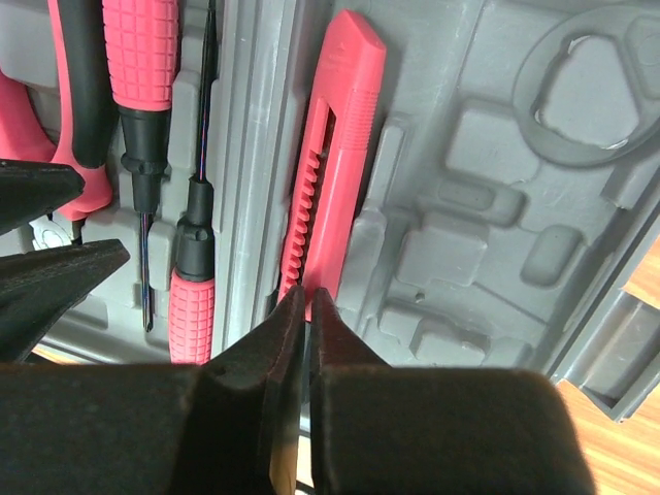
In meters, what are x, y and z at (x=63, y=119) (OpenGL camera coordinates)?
(-0.095, 0.045, -0.143)

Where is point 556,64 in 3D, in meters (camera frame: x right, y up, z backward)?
(0.065, 0.051, -0.113)

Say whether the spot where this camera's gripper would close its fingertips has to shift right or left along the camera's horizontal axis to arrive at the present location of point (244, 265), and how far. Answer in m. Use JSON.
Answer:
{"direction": "left", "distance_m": 0.026}

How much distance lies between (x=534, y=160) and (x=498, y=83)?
0.085 ft

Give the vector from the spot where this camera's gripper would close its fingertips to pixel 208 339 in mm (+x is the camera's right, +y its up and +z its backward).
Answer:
(-47, -23, -32)

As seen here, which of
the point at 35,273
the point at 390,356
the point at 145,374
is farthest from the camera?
the point at 390,356

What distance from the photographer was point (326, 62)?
0.403 ft

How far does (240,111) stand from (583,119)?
10.4cm

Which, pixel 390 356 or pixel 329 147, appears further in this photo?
pixel 390 356

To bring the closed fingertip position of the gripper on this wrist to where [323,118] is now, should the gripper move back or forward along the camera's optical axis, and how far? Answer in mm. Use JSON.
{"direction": "back", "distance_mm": 19}

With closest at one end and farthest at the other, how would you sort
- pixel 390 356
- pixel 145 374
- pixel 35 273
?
pixel 145 374, pixel 35 273, pixel 390 356

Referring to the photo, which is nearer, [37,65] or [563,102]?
[563,102]

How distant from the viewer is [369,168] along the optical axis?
0.466 feet

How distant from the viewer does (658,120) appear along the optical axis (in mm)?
114

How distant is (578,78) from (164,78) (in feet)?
0.418

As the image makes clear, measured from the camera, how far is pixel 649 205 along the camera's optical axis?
11.7 centimetres

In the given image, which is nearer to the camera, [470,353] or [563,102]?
[563,102]

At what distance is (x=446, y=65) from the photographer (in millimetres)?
123

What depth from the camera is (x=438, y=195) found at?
14.1 centimetres

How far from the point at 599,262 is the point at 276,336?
109 mm

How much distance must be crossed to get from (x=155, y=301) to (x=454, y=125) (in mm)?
149

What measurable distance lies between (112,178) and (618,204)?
18.4 centimetres

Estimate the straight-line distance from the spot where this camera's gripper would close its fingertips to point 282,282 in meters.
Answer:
0.017

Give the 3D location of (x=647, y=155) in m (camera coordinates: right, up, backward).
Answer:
(0.093, 0.026, -0.116)

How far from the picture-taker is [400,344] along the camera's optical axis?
16.4cm

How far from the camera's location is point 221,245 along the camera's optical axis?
15.3 cm

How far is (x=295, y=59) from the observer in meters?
0.121
